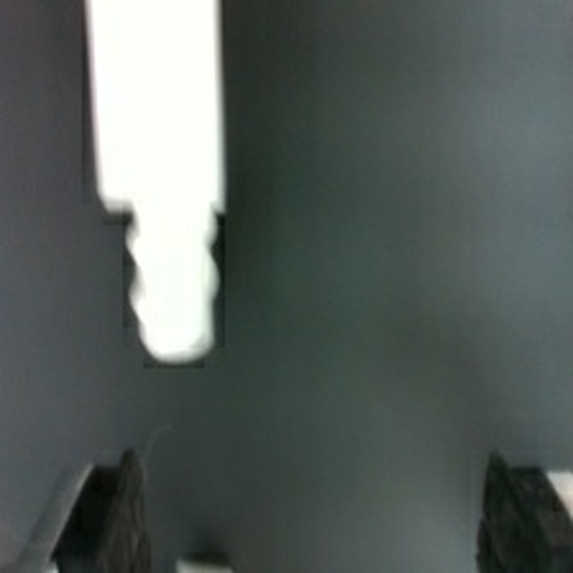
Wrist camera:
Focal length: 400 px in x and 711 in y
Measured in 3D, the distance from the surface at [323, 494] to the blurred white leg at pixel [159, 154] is 96 mm.
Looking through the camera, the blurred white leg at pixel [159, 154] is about 135 mm away.
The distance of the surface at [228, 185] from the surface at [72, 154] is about 51 mm.
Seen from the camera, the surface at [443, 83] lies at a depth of 145 mm.
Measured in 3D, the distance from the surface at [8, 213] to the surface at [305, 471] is 117 mm.
